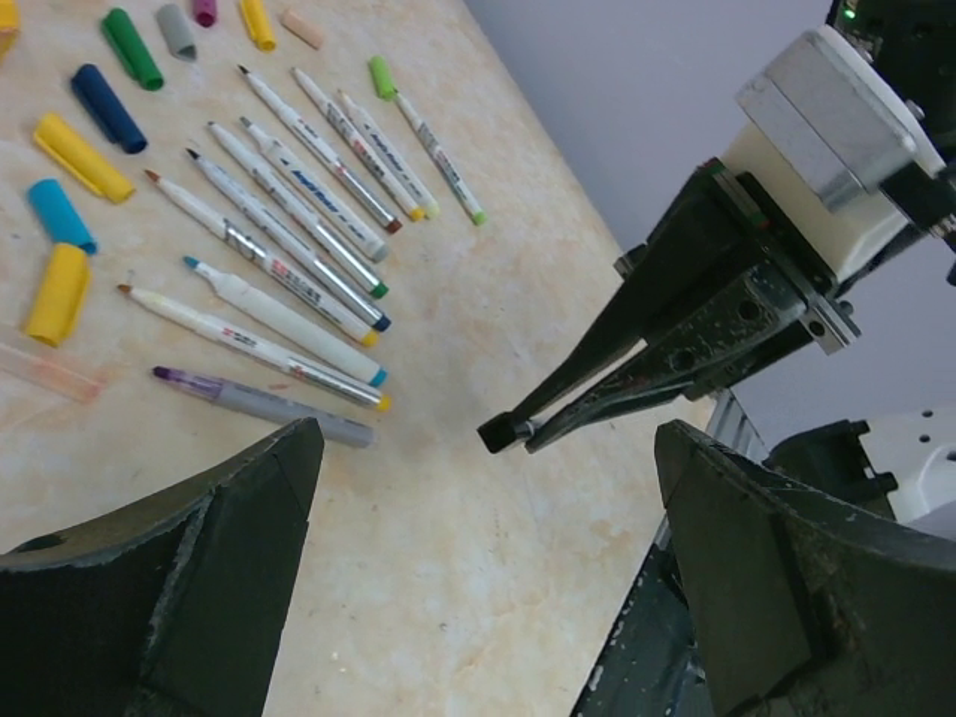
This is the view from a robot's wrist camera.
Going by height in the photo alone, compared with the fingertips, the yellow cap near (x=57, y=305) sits higher.
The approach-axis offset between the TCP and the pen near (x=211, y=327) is 89 mm.
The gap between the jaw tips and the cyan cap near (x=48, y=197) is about 203 mm.
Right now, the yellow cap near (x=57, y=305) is 169 mm from the gripper tips.
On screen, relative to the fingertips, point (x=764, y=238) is higher.
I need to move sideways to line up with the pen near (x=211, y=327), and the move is 120 mm to the left.
